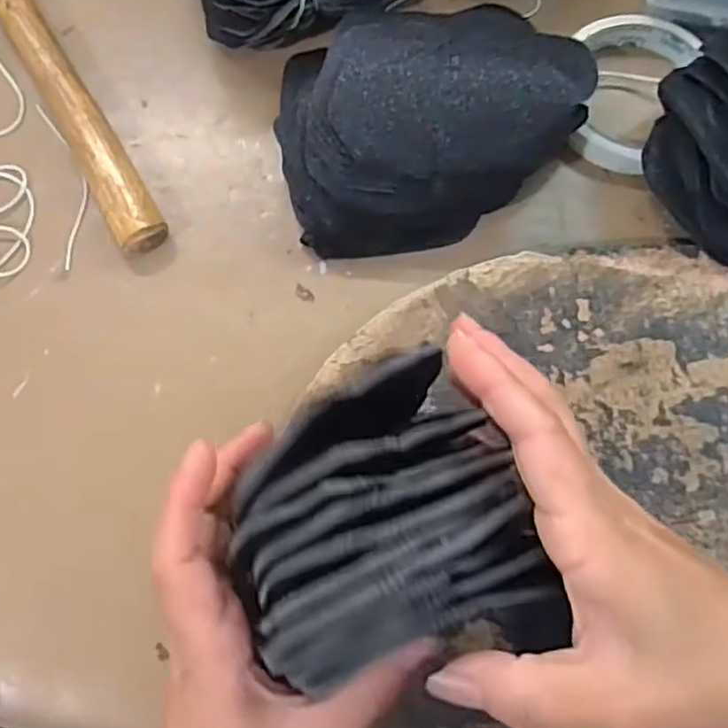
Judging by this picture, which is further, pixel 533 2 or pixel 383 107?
pixel 533 2

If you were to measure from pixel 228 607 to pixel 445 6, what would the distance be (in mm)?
337

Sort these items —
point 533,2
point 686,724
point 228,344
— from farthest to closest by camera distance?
point 533,2 → point 228,344 → point 686,724

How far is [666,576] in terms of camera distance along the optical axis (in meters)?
0.225

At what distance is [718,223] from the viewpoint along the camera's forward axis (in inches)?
12.97

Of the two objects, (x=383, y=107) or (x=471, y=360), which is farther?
(x=383, y=107)

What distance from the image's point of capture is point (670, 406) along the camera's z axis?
329 mm

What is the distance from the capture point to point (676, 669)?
217 mm

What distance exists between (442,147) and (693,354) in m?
0.153

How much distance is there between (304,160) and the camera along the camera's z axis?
1.064 ft

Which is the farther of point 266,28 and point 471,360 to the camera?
point 266,28

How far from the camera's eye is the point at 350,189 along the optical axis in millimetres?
325

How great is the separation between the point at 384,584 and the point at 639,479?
157 millimetres

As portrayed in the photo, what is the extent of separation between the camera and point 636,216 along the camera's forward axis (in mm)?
364

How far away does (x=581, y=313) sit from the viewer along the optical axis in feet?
1.114

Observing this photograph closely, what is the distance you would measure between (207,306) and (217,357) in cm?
2.8

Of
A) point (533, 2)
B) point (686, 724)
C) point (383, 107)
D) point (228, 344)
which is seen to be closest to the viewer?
point (686, 724)

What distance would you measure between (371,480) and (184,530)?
2.56 inches

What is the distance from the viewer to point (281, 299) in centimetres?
35.5

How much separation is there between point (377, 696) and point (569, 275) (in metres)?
0.206

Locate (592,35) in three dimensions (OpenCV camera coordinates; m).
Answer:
(0.123, -0.178, 0.368)

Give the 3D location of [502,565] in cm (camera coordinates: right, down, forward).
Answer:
(4.6, 6.7, 24.5)

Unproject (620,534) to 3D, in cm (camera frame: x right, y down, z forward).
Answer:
(7.9, 5.2, 22.7)
